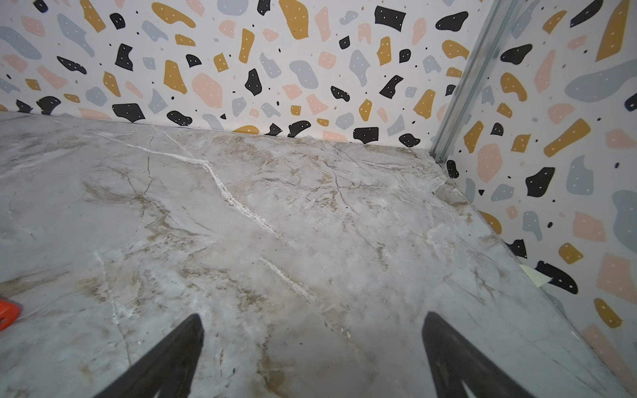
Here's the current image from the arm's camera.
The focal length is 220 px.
what depth is the surface at <332, 370> at

Close to 16.4 cm.

Give the 3D distance separating the surface at <226, 140> and the surface at <439, 50>.

Close to 41.9 cm.

Estimate depth: the surface at <439, 50>.

Somewhere near 40.5 cm.

Not the pixel distance, the real one: how far is the surface at <332, 370> from the surface at <479, 90>?

Close to 49.6 cm.

